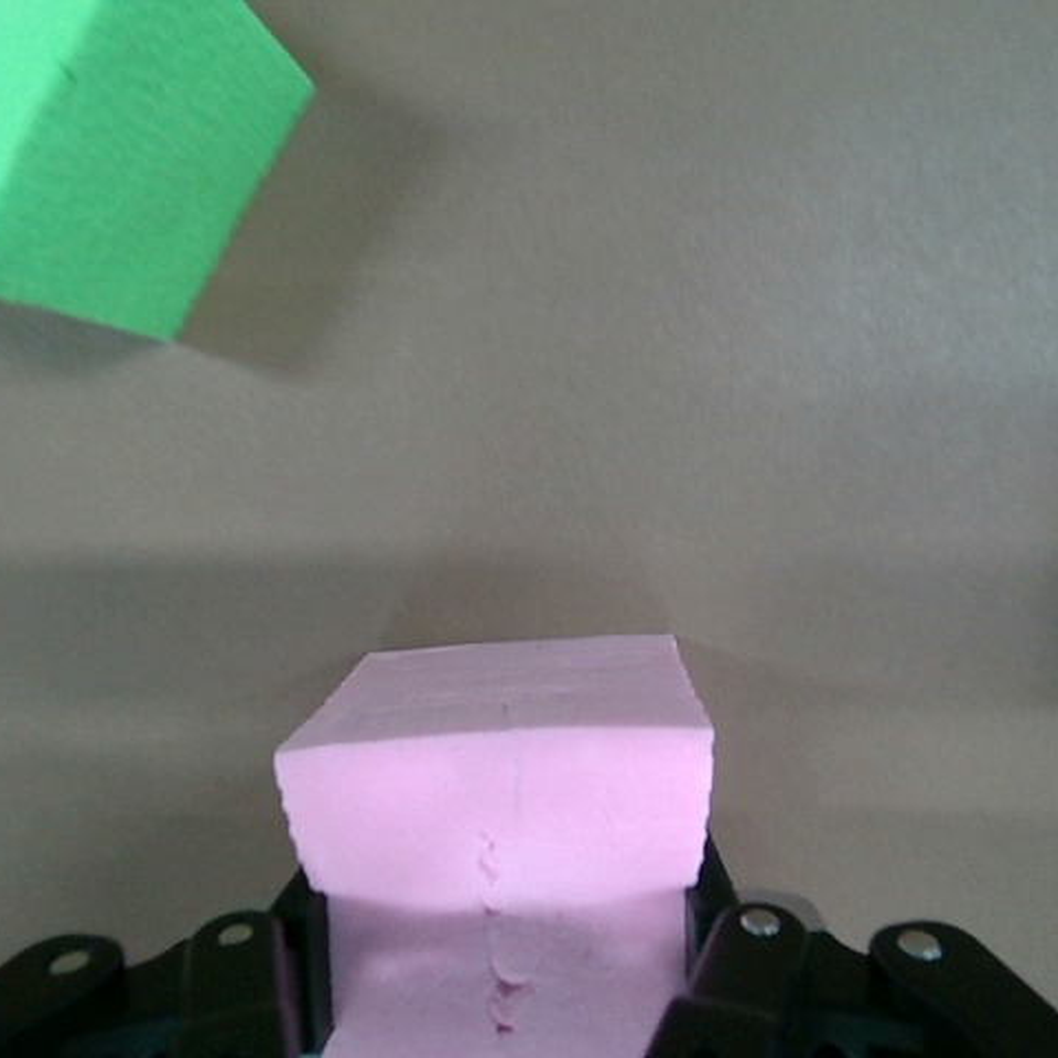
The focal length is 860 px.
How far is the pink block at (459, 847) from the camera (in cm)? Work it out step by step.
Physical size ≈ 5.9 cm
Opposite edges: (298, 847), (702, 847)
Size in pixels = 702 - 298 = 404 px
Distance = focal length × physical size / size in pixels = 860 × 5.9 / 404 = 12.6 cm
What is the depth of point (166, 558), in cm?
18.1
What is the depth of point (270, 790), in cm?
18.5
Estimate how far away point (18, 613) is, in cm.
18.3
